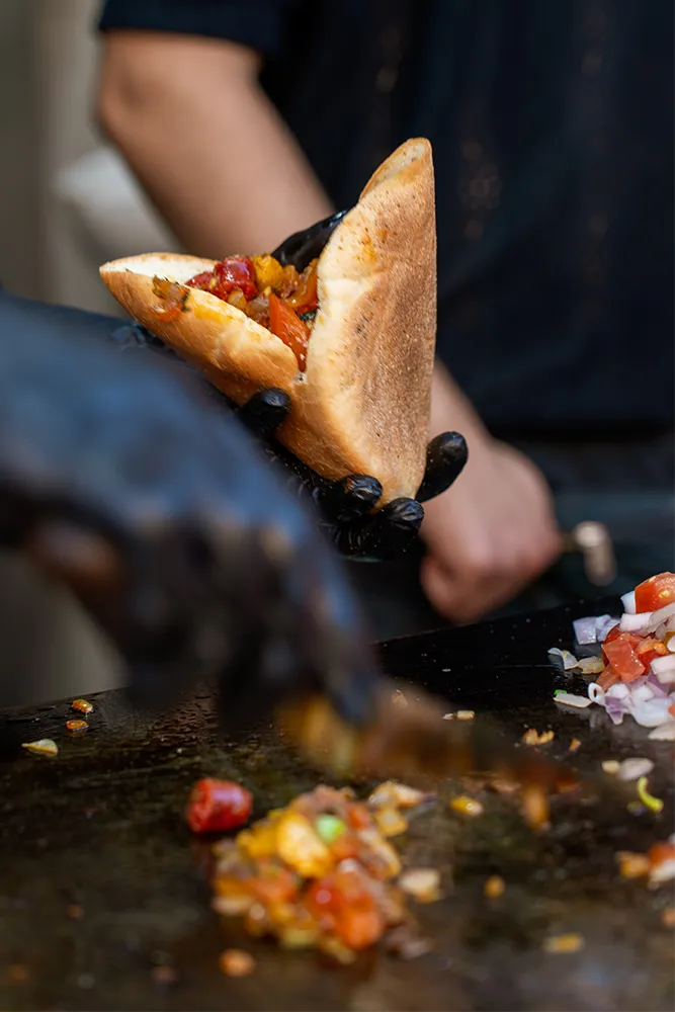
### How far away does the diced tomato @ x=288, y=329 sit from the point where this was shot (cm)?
Estimated at 75.3 centimetres.

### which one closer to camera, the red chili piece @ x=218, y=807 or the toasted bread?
That's the red chili piece.

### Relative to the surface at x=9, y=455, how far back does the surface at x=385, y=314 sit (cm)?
Around 25.0 centimetres, I think.

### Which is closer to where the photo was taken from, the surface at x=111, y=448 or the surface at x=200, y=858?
Should be the surface at x=111, y=448.

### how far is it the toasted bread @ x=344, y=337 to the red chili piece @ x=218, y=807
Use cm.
22.3 centimetres or so.

